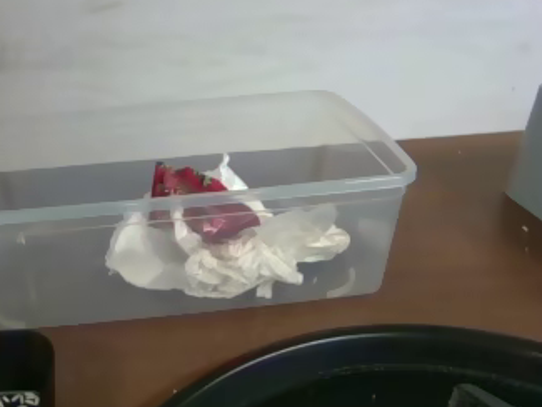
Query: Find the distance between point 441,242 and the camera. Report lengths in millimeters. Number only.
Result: 465
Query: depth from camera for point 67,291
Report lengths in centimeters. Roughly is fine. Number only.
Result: 34
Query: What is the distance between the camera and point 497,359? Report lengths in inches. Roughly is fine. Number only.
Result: 13
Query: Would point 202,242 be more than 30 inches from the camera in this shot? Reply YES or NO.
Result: NO
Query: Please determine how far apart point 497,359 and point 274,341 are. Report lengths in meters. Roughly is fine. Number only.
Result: 0.13
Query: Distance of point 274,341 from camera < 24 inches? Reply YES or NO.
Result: YES
